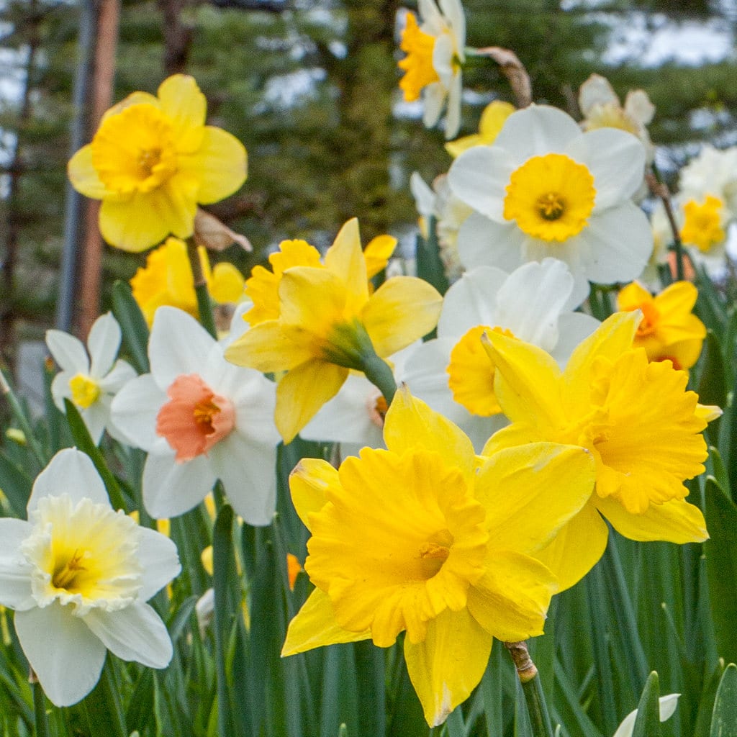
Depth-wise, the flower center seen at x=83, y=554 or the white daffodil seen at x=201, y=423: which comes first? The flower center is closest.
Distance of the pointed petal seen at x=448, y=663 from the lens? 36.1 cm from the camera.
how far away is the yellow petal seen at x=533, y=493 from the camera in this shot The depth is 36.4 cm.
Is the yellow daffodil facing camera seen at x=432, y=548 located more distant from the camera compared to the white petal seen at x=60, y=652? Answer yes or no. No
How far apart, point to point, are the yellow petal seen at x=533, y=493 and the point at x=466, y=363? Approximately 14.2 cm.
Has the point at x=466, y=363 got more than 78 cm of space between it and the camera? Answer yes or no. No
